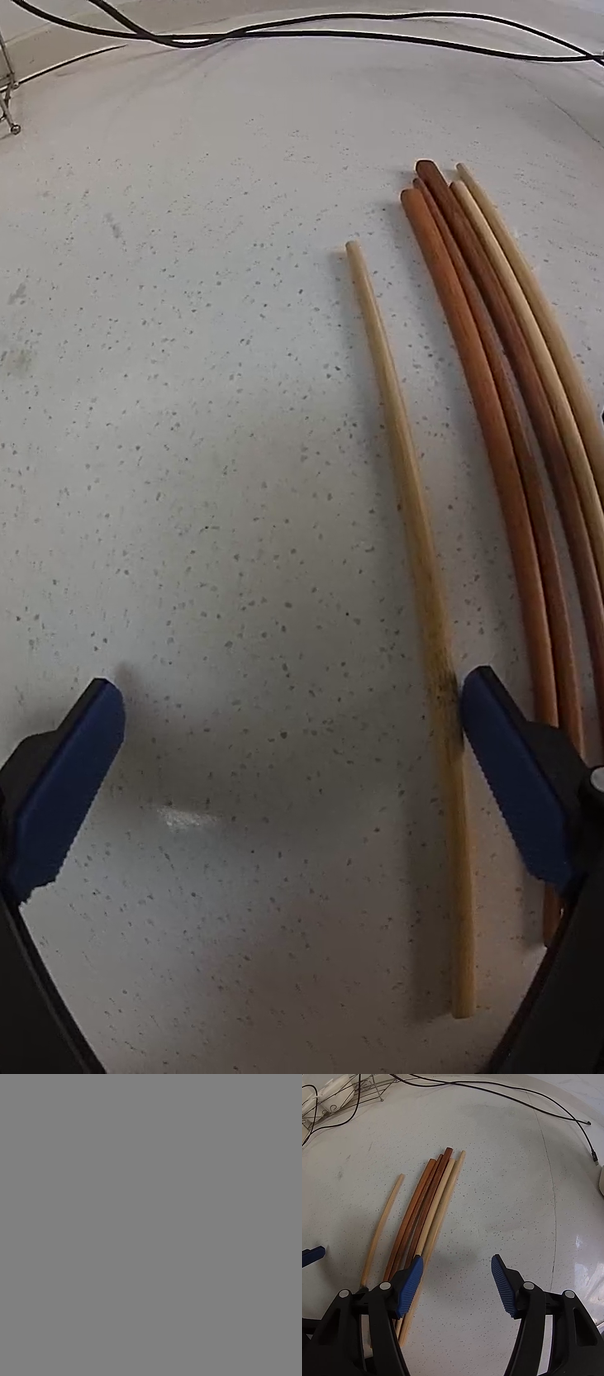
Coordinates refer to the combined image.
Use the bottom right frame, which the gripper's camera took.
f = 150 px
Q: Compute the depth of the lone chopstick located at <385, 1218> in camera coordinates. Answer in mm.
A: 150 millimetres
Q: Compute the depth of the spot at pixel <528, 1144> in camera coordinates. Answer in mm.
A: 161 millimetres
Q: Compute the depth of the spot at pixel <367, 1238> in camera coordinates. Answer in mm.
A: 149 millimetres
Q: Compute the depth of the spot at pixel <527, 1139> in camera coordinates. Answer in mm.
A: 163 millimetres
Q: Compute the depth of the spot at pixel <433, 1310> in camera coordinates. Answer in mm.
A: 133 millimetres
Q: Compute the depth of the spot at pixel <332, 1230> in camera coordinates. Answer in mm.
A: 153 millimetres
